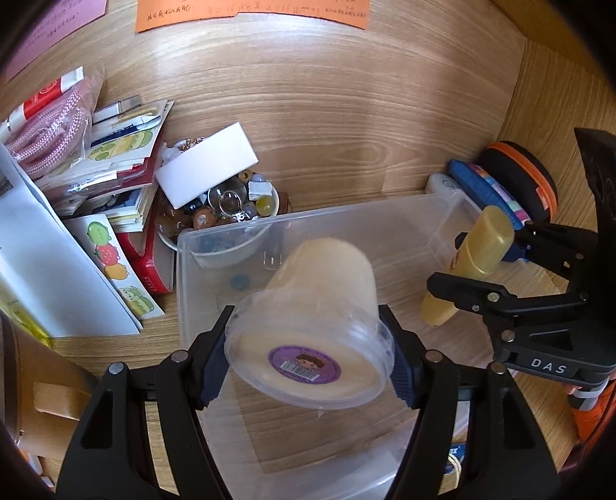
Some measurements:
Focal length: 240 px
How far off is point 229,333 from whoever took this picture, in inches?
=> Approx. 3.2 inches.
How far does the camera sit from point 131,337, in inches?
=> Approx. 5.9 inches.
What's nearer the camera in this picture, point 294,316 or point 216,220?
=> Point 294,316.
Give the depth of point 478,138 relative to the camera. In inches, please.
=> Approx. 11.4 inches.
Tell me which of point 311,89 and point 473,234 sits nearer to the lens.
=> Point 473,234.
How much distance lies between point 229,333 and point 294,316, point to point, in inches?
=> Approx. 1.1 inches.
